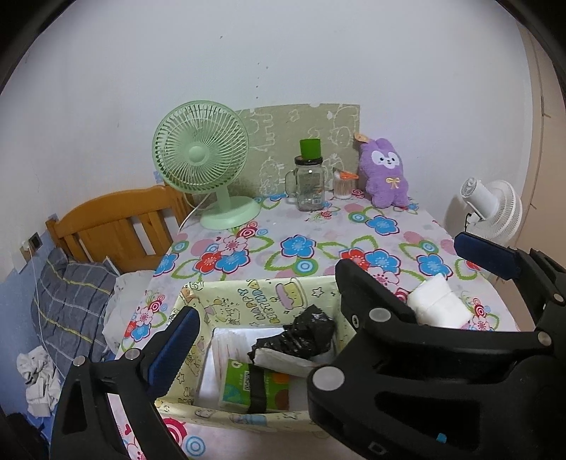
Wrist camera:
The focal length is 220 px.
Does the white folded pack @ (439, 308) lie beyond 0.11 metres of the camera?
yes
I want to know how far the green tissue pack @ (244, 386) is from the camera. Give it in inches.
That's 7.2 inches.
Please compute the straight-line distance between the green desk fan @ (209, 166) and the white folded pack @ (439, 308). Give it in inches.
~18.6 inches
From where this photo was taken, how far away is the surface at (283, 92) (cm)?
Maybe 50.4 centimetres.
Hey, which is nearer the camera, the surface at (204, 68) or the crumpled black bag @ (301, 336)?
The crumpled black bag @ (301, 336) is nearer the lens.
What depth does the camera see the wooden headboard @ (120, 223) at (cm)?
The camera is 67.5 centimetres from the wooden headboard @ (120, 223).
